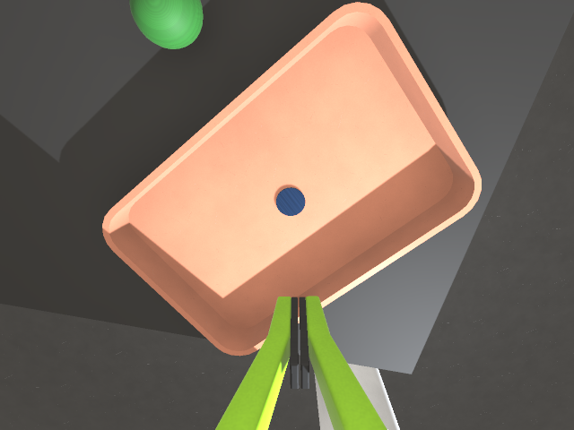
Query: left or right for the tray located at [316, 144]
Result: Right
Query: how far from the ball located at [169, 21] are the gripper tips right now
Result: About 176 mm
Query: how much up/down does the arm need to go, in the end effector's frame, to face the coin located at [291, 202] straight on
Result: Up 9 mm
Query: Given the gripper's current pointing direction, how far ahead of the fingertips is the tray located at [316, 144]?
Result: About 135 mm
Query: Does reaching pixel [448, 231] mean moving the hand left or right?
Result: Right
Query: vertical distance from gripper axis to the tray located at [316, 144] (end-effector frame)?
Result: Up 54 mm
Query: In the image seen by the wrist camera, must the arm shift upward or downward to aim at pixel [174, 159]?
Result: Up
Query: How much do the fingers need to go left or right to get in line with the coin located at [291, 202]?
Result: Left 5 mm
